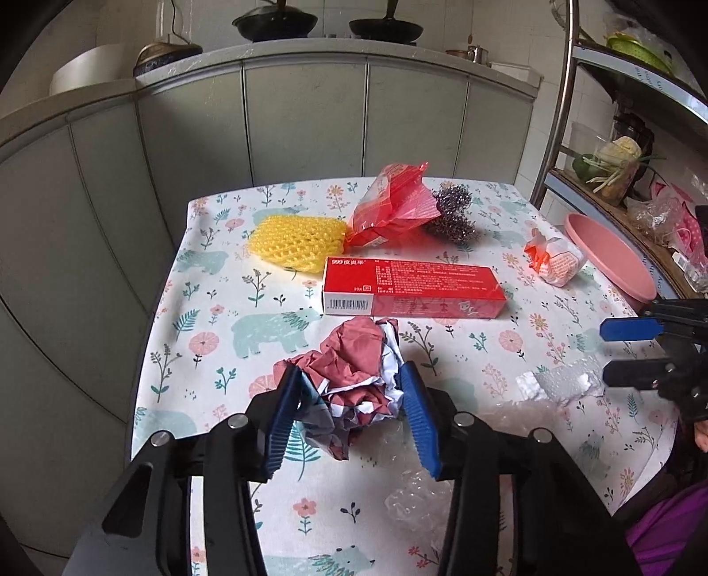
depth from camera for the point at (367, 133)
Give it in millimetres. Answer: 818
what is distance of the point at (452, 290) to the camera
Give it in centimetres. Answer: 18.7
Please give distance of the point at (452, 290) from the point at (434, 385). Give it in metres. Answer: 0.069
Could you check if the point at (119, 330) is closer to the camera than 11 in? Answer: No.
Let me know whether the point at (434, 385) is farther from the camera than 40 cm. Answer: No.
